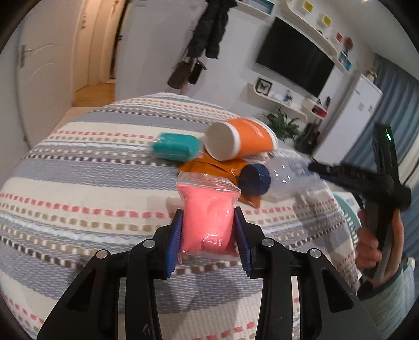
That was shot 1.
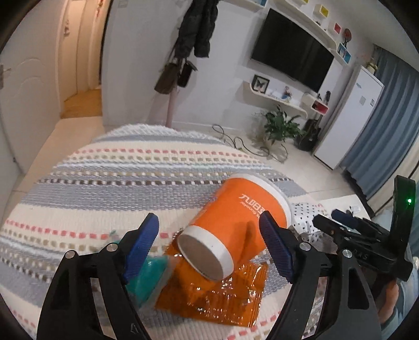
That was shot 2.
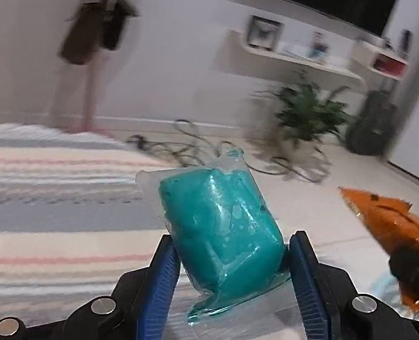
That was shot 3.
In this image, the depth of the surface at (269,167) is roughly 1856 millimetres.
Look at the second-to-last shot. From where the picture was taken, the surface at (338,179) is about 1915 millimetres away.
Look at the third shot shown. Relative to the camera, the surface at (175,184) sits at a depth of 118 millimetres.
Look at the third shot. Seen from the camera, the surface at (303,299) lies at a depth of 94 millimetres.
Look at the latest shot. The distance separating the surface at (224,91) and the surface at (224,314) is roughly 1807 millimetres.
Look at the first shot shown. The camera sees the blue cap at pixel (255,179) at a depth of 179 millimetres.
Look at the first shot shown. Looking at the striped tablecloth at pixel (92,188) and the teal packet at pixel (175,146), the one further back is the teal packet.
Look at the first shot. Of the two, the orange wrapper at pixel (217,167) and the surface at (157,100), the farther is the surface at (157,100).
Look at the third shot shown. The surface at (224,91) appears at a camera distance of 1845 millimetres.
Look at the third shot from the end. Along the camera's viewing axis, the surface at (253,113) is 1804 millimetres out.
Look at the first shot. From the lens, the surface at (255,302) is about 111 millimetres away.
